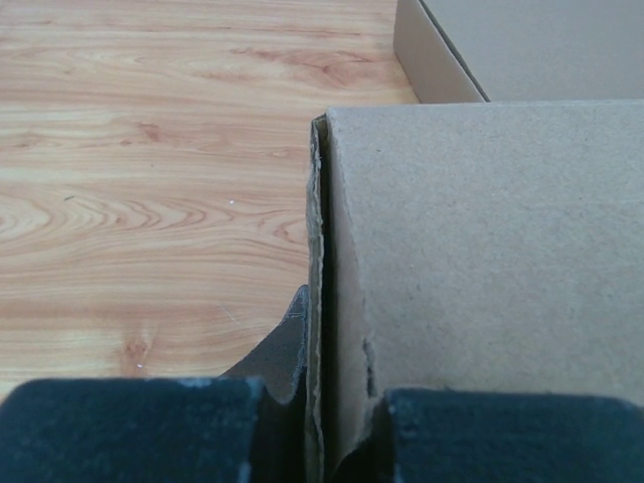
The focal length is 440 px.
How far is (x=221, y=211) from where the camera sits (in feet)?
0.960

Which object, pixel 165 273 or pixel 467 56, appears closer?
pixel 165 273

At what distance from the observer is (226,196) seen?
30.0 cm

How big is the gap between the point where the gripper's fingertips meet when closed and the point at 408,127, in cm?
6.5

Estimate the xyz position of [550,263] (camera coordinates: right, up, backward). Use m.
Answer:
(0.044, -0.004, -0.083)

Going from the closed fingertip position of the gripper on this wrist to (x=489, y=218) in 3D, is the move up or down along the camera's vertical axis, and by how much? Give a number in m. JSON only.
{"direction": "up", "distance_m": 0.024}

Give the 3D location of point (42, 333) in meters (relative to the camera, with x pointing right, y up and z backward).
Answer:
(-0.155, -0.051, -0.242)

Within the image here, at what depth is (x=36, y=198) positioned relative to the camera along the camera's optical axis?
29.6 cm

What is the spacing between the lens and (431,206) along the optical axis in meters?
0.093

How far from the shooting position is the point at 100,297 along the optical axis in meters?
0.255

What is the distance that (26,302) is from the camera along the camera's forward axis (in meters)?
0.253

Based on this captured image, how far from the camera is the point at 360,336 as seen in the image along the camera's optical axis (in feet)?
0.256

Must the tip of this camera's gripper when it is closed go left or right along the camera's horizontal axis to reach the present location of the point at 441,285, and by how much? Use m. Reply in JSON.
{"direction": "right", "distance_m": 0.021}

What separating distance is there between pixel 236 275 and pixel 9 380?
5.09 inches

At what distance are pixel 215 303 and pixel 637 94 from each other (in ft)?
0.962

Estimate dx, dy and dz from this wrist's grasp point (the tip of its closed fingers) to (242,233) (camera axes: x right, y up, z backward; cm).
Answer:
(-5.3, 2.4, -13.4)

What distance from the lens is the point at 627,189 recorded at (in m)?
0.094

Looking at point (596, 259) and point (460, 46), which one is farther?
point (460, 46)

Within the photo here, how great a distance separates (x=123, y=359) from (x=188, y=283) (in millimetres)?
55

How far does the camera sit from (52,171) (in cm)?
31.0

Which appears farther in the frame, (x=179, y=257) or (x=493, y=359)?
(x=179, y=257)

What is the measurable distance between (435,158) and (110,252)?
0.771ft

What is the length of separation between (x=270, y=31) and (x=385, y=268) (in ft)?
1.300

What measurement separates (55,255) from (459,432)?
297mm

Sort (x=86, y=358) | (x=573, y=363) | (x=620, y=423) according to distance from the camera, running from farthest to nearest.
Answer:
(x=86, y=358), (x=573, y=363), (x=620, y=423)

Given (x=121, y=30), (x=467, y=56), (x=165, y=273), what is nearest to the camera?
(x=165, y=273)

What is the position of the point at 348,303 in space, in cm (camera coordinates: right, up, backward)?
(0.5, -1.3, -8.8)
